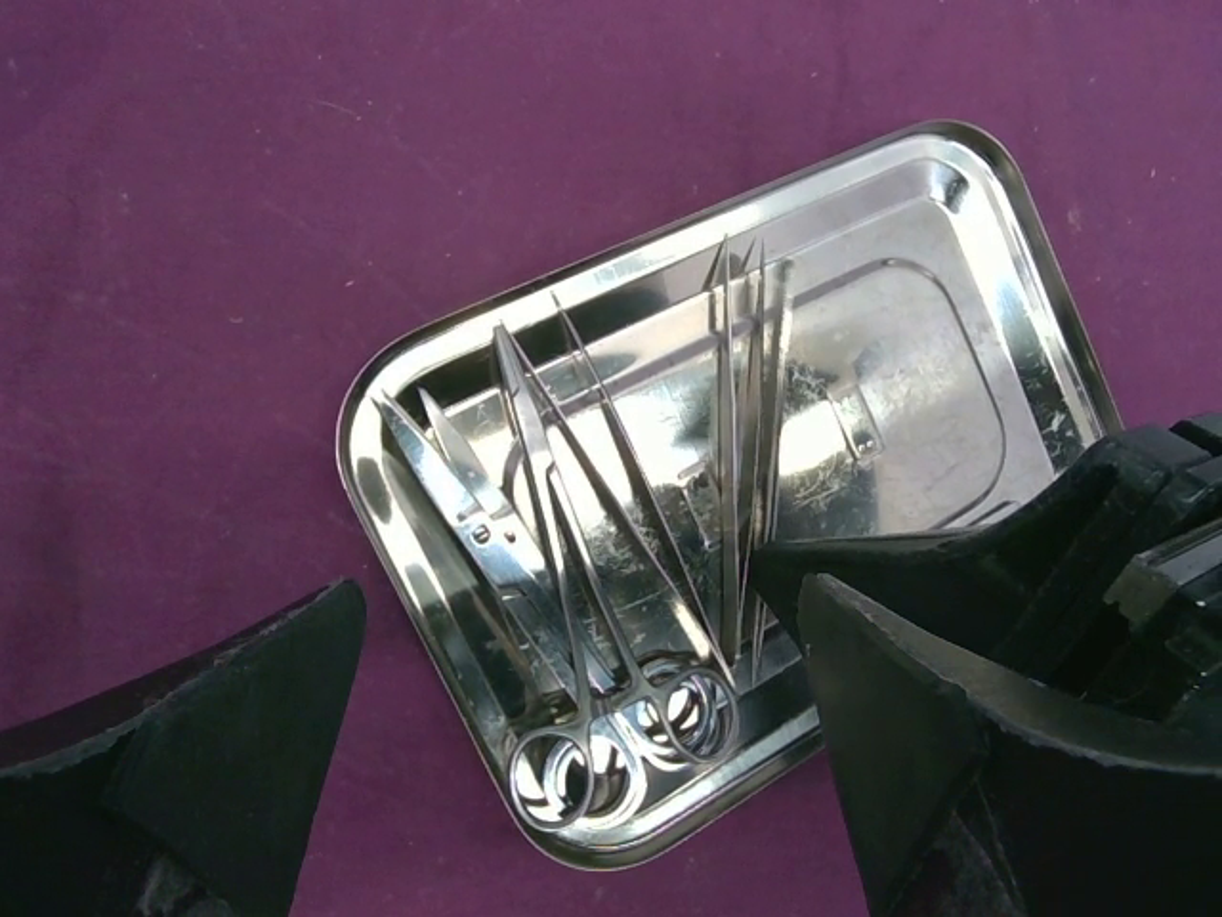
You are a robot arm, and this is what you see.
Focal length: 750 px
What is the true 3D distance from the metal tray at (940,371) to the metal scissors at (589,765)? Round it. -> Roughly 17 cm.
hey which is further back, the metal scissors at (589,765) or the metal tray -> The metal tray.
